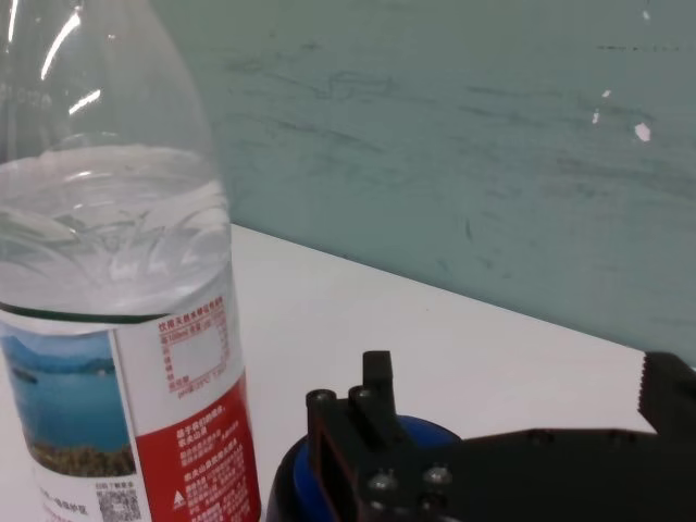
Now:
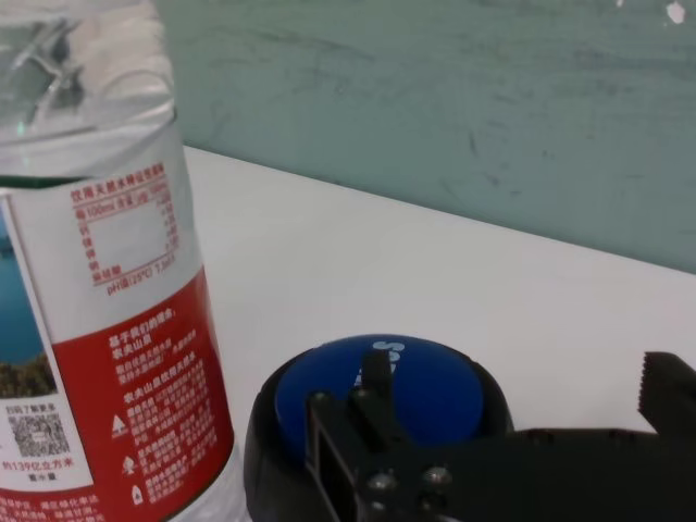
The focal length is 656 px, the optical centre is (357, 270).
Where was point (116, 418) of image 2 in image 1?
[178, 493]
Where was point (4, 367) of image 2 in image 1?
[99, 453]
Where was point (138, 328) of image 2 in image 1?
[198, 423]
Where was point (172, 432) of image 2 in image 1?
[217, 504]
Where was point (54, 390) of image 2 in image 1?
[134, 472]
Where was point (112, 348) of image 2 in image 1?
[178, 439]
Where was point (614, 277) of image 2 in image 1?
[594, 358]
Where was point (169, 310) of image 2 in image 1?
[220, 407]
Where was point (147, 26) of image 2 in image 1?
[215, 197]
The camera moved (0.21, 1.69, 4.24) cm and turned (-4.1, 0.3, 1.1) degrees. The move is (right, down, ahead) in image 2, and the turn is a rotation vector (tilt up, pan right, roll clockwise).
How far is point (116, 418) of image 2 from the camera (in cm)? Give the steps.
Match in image 1: (178, 493)
Lens distortion: small
With the camera's turn undone = (178, 493) rotated by (4.1, -0.3, -1.1) degrees = (182, 445)
Parallax in x = 182 − 116 = 66 px
Pixels from centre = 182 − 357 = -175 px
Depth = (focal length × move right − pixels from centre × move ahead) ÷ parallax = (656 × 0.21 − (-175) × 4.24) ÷ 66 = (137.76 − (-742)) ÷ 66 = 879.76 ÷ 66 = 13.3 cm
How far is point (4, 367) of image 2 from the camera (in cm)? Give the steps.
Match in image 1: (99, 453)
Lens distortion: small
With the camera's turn undone = (99, 453) rotated by (4.1, -0.3, -1.1) degrees = (103, 408)
Parallax in x = 103 − 4 = 99 px
Pixels from centre = 103 − 357 = -254 px
Depth = (focal length × move right − pixels from centre × move ahead) ÷ parallax = (656 × 0.21 − (-254) × 4.24) ÷ 99 = (137.76 − (-1076.96)) ÷ 99 = 1214.72 ÷ 99 = 12.3 cm
